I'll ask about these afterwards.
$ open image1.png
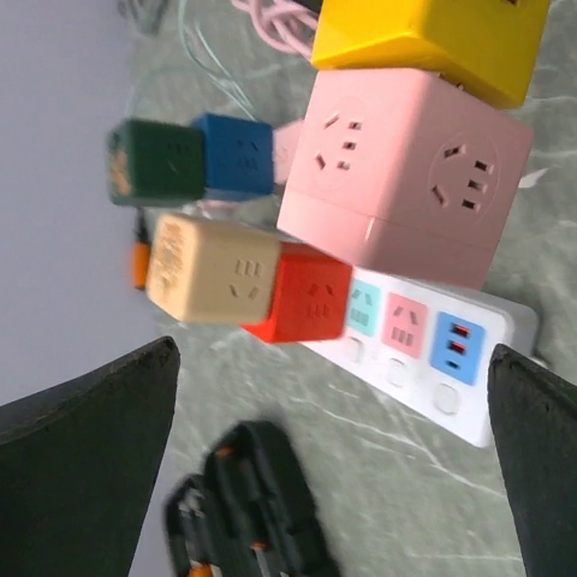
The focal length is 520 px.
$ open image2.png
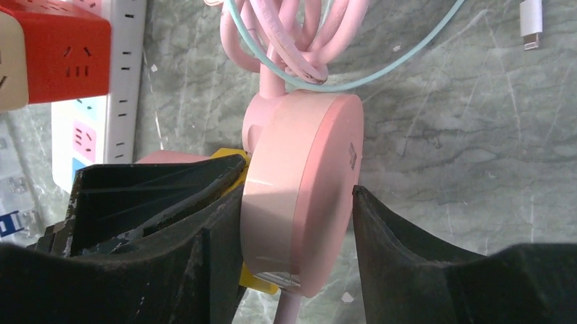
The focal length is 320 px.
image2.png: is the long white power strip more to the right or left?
left
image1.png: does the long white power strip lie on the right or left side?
right
